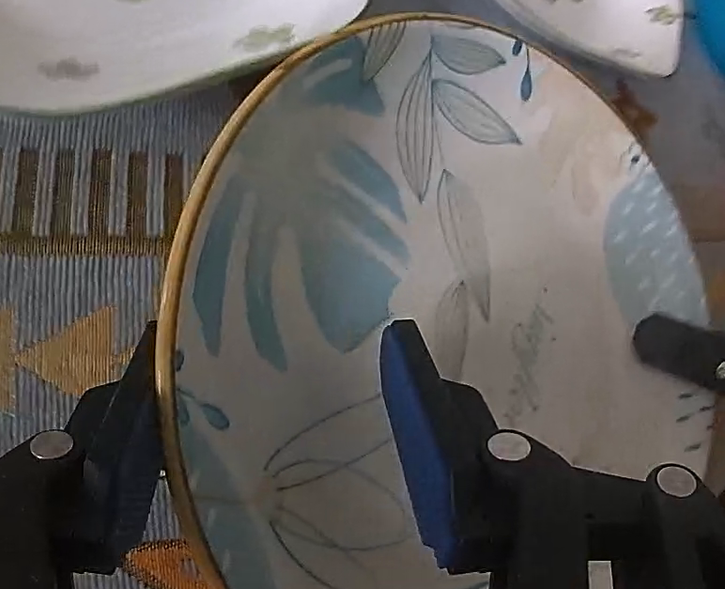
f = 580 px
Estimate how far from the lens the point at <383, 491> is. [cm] 13.3
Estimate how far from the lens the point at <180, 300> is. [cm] 10.5
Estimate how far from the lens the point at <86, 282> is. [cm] 13.6
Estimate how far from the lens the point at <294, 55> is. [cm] 13.1
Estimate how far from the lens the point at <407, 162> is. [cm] 15.9
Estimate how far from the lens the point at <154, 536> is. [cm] 13.2
